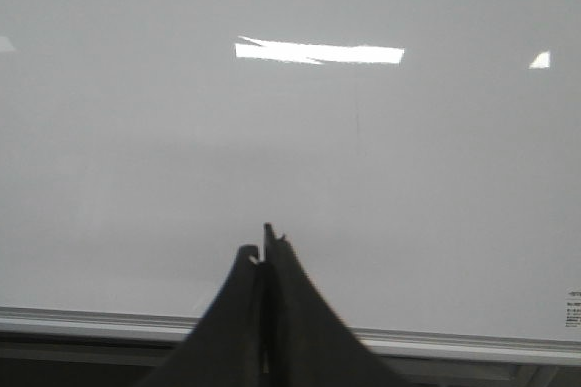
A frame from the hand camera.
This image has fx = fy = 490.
1. Measure the sideways offset of the whiteboard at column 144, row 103 from the jaws. Answer in meters.
0.085 metres to the left
2. How far forward until the jaws are level with the whiteboard, in meters?
~0.241 metres
